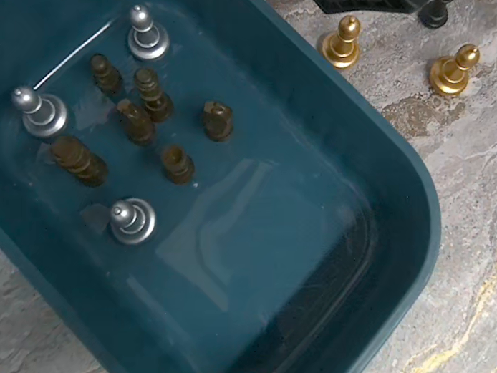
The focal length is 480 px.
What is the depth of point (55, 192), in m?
0.273
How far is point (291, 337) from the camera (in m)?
0.266
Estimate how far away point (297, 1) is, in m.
0.318
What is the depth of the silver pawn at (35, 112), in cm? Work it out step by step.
Physical span ~ 2.9 cm
Edges: (14, 106), (67, 122)
Span in pixels = sqrt((67 - 14)**2 + (122 - 106)**2) = 55 px
Depth = focal length * physical span / span in pixels = 480 * 2.9 / 55 = 25.3 cm
